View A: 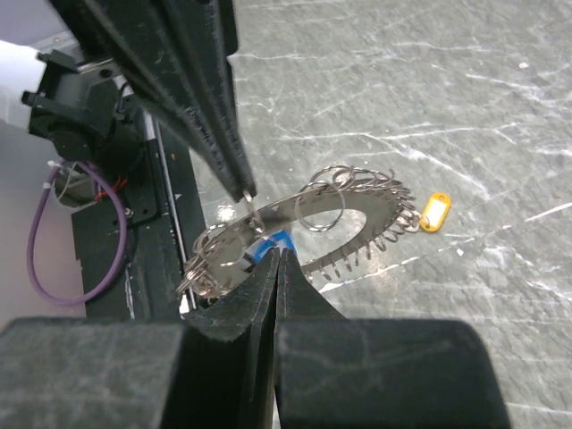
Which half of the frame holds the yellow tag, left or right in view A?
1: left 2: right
2
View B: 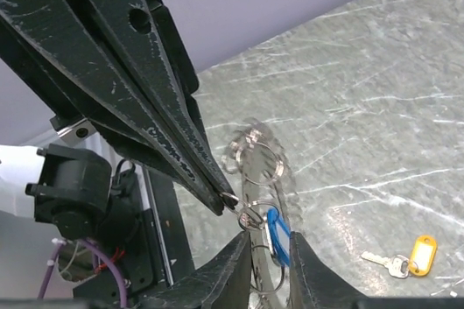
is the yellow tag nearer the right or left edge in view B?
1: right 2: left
1
